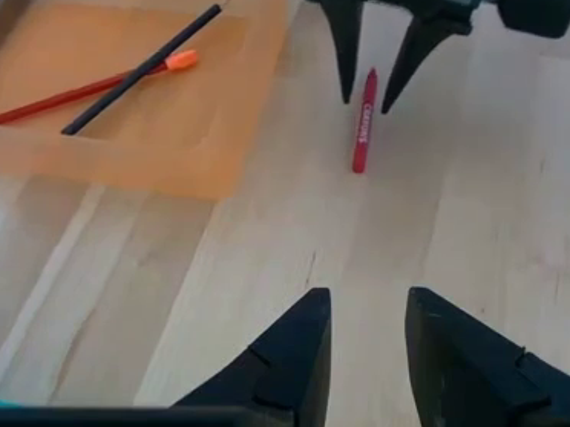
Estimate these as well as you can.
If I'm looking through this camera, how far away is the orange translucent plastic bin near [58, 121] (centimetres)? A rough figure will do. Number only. 39
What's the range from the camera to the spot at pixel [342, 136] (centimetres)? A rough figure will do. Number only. 34
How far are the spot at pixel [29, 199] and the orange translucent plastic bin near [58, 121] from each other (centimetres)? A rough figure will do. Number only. 7
